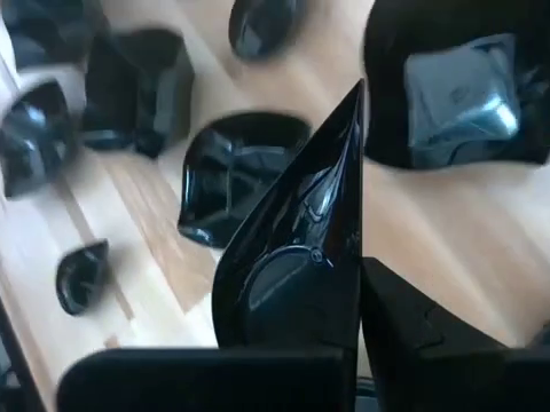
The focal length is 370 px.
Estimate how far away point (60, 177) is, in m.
0.322
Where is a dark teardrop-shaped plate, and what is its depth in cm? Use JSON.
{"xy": [37, 136], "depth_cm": 30.1}
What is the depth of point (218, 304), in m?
0.120
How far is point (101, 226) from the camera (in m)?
0.303
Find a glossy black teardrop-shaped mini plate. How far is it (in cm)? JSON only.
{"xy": [243, 150], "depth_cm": 22.3}
